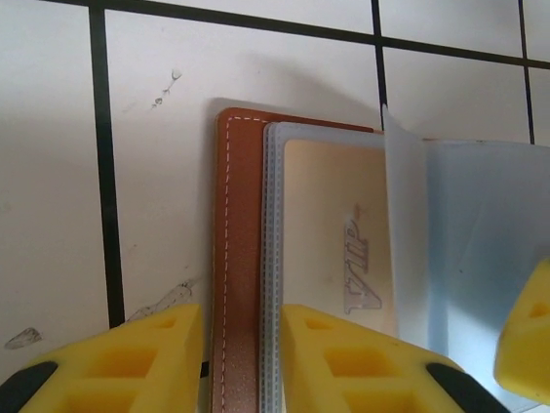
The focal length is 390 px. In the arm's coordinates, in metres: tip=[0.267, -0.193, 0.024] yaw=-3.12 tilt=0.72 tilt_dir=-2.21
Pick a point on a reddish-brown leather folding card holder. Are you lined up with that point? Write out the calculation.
Reddish-brown leather folding card holder: pixel (240, 237)
Going straight down, the gripper lands at: (225, 313)
Offset right in the picture ≈ 0.004 m
Offset up in the picture ≈ 0.020 m
Picture right, in the arm's axes = (cos(yaw), sin(yaw)) = (cos(-3.12), sin(-3.12)) = (-1.000, -0.022)
Picture up, in the arm's axes = (-sin(yaw), cos(yaw)) = (0.022, -1.000)
Move = offset right × picture right + offset up × picture up = 0.004 × (-1.000, -0.022) + 0.020 × (0.022, -1.000) = (-0.004, -0.020) m
Target = tip + move = (0.267, -0.193) + (-0.004, -0.020) = (0.263, -0.213) m
Distance to move = √((-0.004)² + (-0.020)²) = 0.02040 m
Lined up (within 0.02 m)? 0.02040 ≥ 0.02, so no
